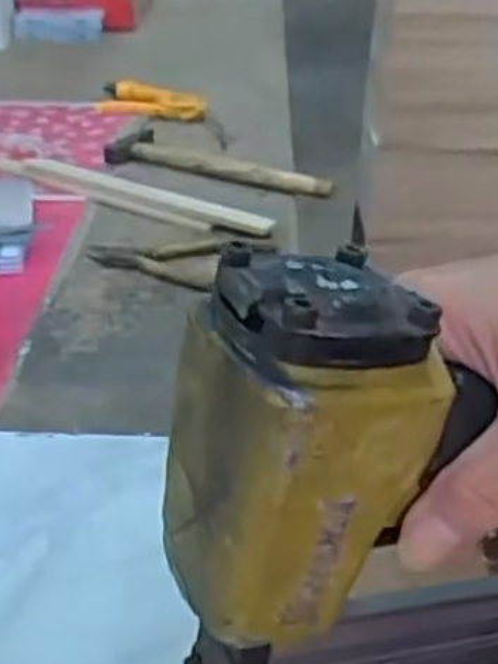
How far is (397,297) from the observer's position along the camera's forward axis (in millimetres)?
241

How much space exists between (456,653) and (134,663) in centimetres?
16.2

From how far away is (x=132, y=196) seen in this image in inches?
35.34

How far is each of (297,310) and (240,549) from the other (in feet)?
0.218

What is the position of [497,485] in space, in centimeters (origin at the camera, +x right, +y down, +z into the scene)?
(6.9, 4.3, 25.9)

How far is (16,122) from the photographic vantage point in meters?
1.084

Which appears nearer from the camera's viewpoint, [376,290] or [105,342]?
[376,290]

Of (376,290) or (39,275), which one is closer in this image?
(376,290)

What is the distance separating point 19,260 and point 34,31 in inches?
28.22

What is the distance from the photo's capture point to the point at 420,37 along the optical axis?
2.996ft

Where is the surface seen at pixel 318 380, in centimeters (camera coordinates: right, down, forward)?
(1.6, 1.2, 22.3)

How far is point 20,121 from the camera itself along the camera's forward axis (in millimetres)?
1085

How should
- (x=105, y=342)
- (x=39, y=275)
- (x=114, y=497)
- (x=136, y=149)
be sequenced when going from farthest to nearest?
(x=136, y=149) > (x=39, y=275) > (x=105, y=342) > (x=114, y=497)

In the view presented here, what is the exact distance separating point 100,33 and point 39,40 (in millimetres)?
95

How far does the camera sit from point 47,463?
0.542 meters

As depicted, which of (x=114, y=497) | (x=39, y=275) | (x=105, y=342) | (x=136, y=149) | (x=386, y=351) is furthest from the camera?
(x=136, y=149)

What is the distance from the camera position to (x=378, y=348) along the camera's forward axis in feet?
0.745

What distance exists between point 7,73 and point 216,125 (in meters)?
0.445

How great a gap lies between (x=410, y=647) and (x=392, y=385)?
0.133 meters

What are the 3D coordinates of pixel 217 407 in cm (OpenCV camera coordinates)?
(-0.8, 1.9, 23.4)

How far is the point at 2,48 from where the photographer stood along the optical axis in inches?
54.13

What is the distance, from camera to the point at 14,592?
45.9cm
